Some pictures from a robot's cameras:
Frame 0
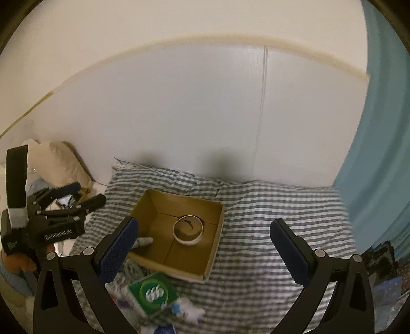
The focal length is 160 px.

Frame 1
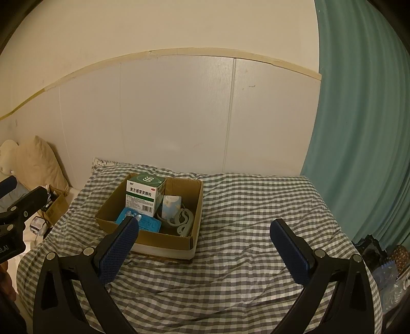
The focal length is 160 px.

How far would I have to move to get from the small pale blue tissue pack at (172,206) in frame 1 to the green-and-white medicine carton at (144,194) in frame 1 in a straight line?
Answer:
9.9 centimetres or so.
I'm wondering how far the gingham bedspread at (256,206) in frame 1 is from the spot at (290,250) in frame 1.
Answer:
Looks like 37.0 centimetres.
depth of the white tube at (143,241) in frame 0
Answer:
Somewhere near 36.0 centimetres.
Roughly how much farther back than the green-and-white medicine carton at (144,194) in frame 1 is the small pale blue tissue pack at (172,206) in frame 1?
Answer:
7.7 centimetres behind.
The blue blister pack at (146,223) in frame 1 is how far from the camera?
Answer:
30.9 centimetres.
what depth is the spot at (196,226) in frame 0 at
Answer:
Roughly 41.8 centimetres from the viewpoint.
